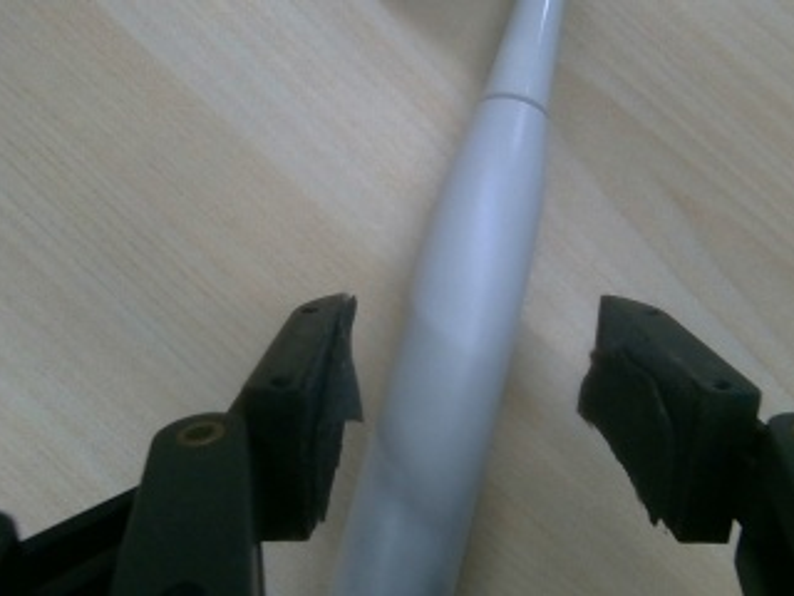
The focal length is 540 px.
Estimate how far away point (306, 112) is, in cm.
13.7
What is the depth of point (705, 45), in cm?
14.4
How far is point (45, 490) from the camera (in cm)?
12.6
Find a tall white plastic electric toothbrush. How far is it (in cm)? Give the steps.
Pixel: (430, 445)
Edge pixels: (412, 288), (520, 317)
Span in the image = sqrt((520 - 412)**2 + (317 - 288)**2) = 112 px
True span ~ 2.5 cm
Depth = focal length * true span / span in the image = 540 * 2.5 / 112 = 12.1 cm
